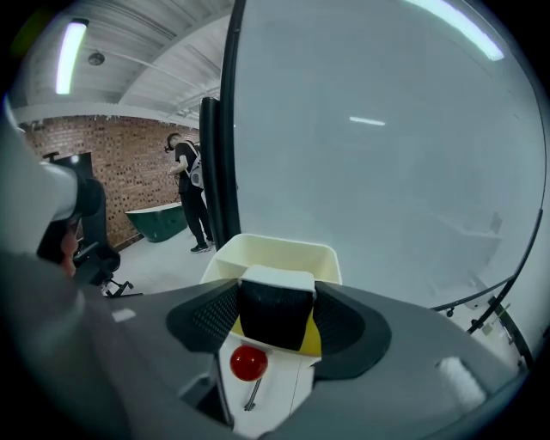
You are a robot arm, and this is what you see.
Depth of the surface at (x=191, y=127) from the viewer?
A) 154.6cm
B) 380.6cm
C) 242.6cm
C

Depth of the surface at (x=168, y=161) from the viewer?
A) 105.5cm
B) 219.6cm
B

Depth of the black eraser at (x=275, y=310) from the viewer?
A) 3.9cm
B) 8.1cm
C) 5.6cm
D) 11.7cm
B

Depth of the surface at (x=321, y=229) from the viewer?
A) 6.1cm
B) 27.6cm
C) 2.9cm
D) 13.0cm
D

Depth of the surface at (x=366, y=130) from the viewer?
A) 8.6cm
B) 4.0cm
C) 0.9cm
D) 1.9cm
A

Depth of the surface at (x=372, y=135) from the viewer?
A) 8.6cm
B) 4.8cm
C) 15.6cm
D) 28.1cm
A

